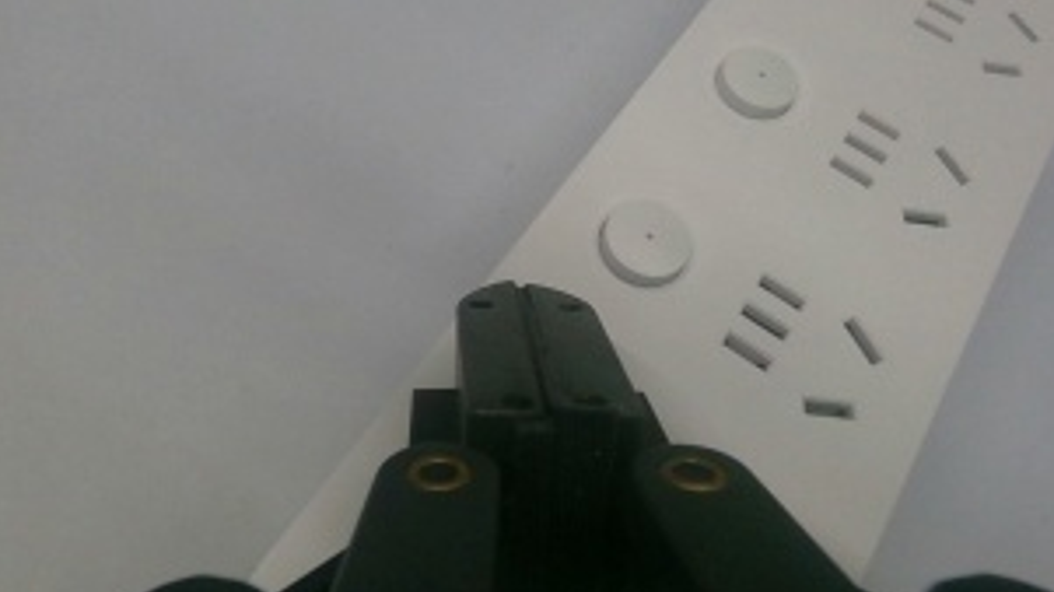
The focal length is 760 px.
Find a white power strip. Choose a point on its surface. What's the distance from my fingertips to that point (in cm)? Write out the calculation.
Where the fingertips would meet: at (493, 348), depth ≈ 11.2 cm
White power strip: at (775, 225), depth ≈ 13.3 cm
Forward = object depth − fingertip depth = 13.3 − 11.2 = 2.1 cm
Right of the fingertips ≈ 5.1 cm
Down from the fingertips ≈ -2.0 cm
Distance = √(forward² + right² + down²) = √(2.1² + 5.1² + (-2.0)²) = 5.9 cm
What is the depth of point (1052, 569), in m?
0.142
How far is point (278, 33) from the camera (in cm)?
18.1
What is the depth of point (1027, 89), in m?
0.151
